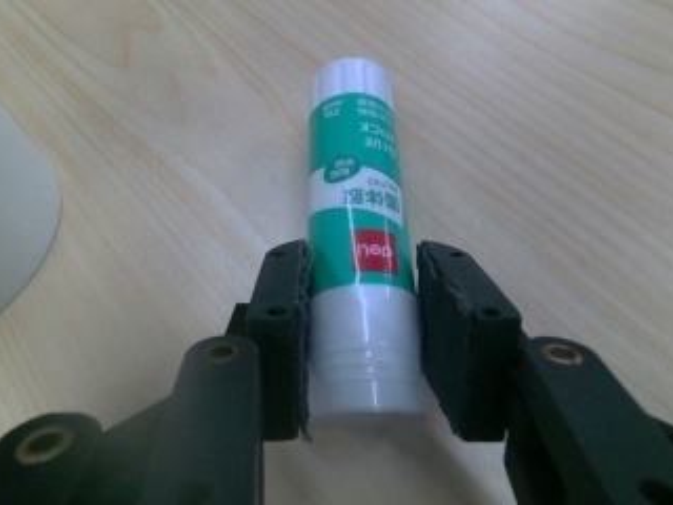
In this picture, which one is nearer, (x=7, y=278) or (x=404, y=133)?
(x=7, y=278)

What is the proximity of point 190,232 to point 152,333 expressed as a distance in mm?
32

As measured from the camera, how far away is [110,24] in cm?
18.2

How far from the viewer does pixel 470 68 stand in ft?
0.534

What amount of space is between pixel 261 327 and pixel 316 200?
4.1 centimetres

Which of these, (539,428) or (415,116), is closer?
(539,428)

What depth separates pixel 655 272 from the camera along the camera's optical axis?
124 millimetres

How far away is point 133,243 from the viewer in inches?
5.25

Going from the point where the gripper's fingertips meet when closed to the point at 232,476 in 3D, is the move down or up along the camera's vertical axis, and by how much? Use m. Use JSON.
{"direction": "down", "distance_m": 0.017}

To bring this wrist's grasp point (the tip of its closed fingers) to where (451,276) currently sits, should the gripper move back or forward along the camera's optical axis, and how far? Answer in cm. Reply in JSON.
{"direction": "back", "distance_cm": 3.0}

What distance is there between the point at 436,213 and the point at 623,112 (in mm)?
75

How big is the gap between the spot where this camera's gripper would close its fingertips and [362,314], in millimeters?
28

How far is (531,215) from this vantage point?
0.437ft

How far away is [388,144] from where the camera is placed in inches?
4.36

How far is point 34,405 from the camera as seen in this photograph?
0.368 feet

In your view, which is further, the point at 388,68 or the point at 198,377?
the point at 388,68

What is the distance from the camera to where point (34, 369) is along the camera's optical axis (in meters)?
0.116

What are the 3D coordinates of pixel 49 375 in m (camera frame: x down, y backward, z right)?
(0.032, -0.116, -0.074)

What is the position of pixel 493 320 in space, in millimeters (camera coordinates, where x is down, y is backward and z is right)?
(10, -70, 24)

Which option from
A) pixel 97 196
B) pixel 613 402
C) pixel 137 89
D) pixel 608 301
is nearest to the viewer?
pixel 613 402

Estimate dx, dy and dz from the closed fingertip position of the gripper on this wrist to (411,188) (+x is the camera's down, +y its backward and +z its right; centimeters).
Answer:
(-2.6, -2.6, 1.7)

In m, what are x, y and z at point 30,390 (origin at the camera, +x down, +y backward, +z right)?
(0.035, -0.114, -0.078)

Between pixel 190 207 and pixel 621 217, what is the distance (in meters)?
0.126

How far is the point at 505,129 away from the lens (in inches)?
5.85

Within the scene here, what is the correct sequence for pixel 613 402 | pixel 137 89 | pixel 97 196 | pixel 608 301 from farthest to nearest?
pixel 137 89, pixel 97 196, pixel 608 301, pixel 613 402

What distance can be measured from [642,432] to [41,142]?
18.0cm

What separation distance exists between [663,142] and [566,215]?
0.045 meters
